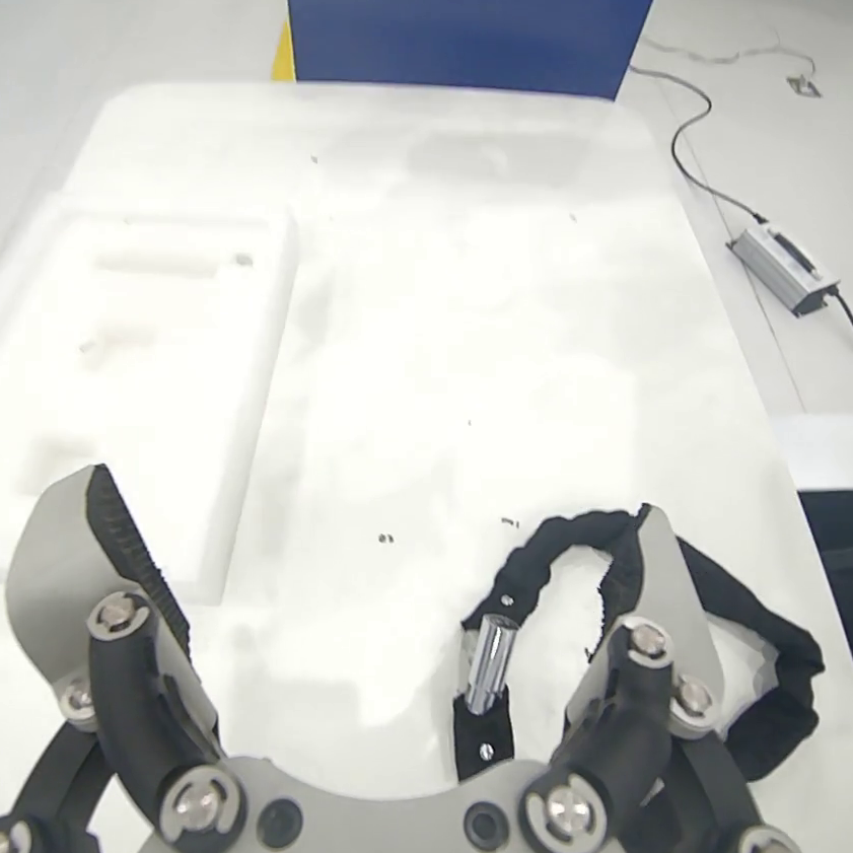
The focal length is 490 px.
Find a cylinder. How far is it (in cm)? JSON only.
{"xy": [491, 664], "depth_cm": 24.2}
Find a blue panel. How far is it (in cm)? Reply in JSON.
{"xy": [477, 10], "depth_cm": 51.3}
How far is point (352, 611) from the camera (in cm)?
28.9
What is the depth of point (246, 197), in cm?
44.2
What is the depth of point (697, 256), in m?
0.433
